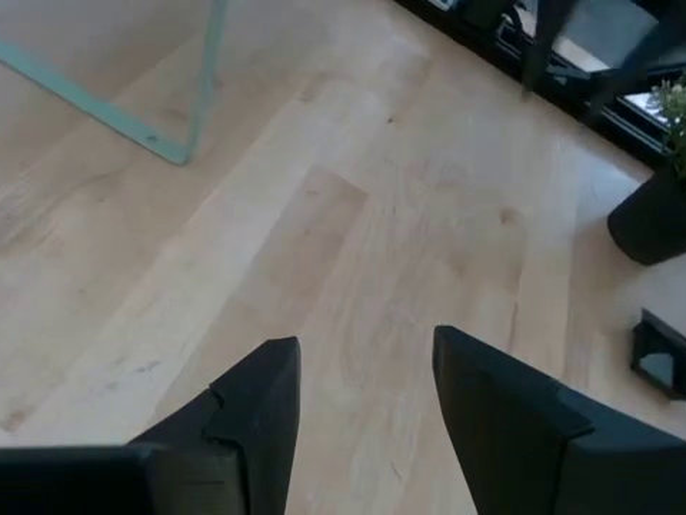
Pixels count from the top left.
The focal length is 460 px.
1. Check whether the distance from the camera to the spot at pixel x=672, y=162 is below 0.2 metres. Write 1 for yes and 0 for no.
0
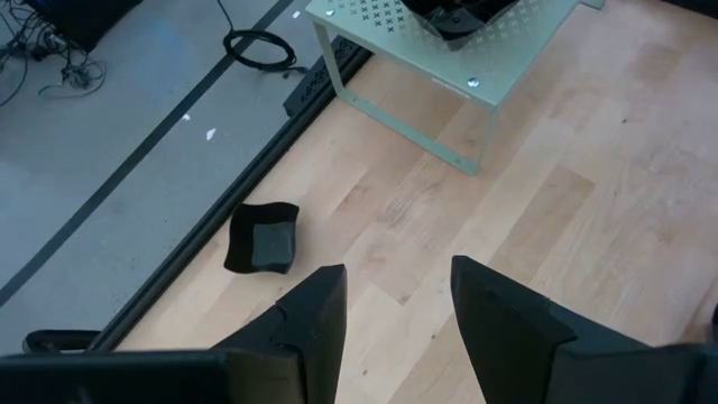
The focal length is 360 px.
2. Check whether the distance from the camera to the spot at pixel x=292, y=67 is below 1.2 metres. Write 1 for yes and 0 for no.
0
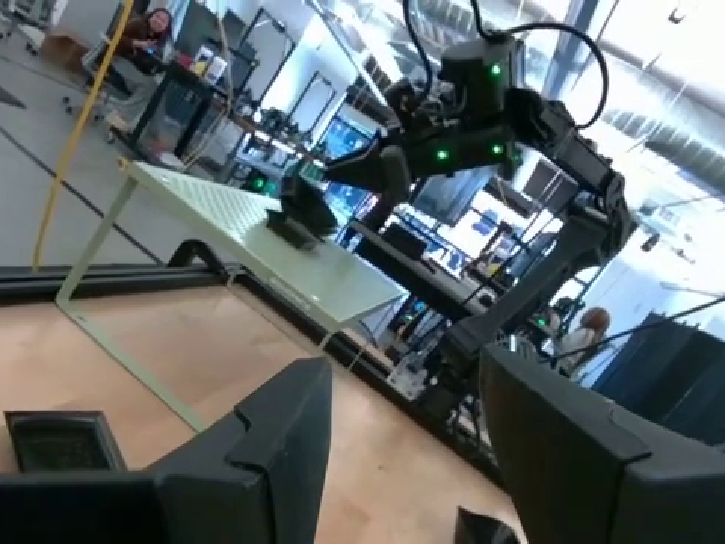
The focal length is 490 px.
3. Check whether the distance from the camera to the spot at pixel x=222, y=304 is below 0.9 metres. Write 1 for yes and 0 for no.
1
